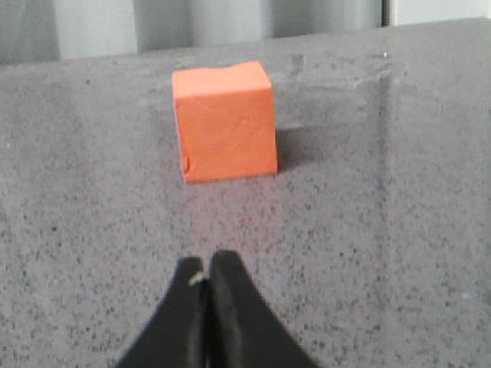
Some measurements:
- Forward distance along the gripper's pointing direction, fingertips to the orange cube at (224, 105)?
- 24.1 centimeters
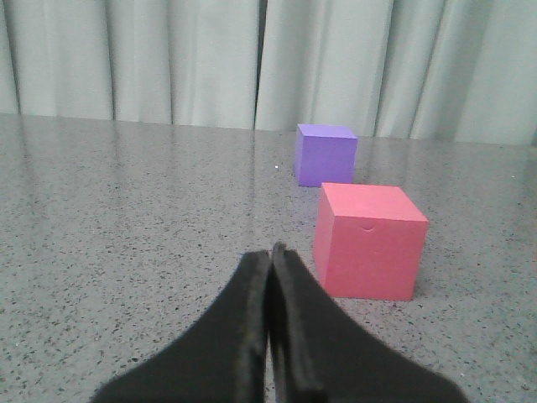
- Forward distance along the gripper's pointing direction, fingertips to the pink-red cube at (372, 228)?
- 13.8 centimeters
